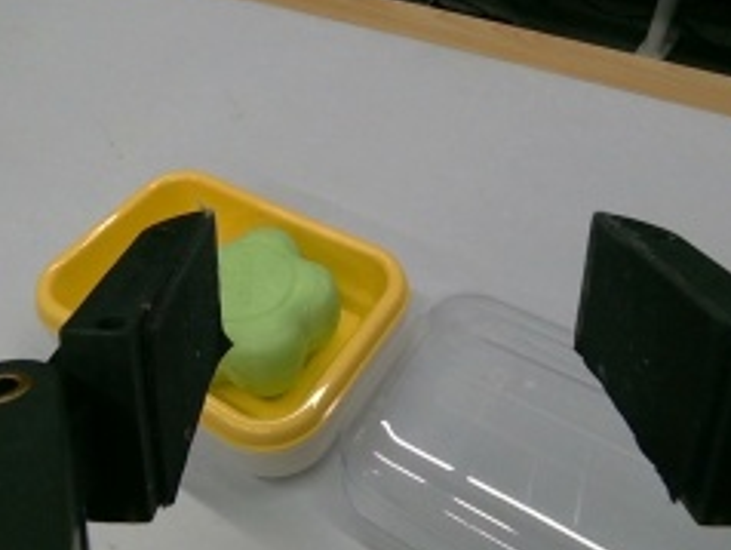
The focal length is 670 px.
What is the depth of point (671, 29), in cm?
164.7
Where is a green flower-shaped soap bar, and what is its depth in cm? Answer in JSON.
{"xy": [277, 290], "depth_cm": 23.6}
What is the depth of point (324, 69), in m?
0.423
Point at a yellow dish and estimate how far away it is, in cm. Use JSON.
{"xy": [259, 425], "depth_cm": 21.1}
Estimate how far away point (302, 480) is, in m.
0.234
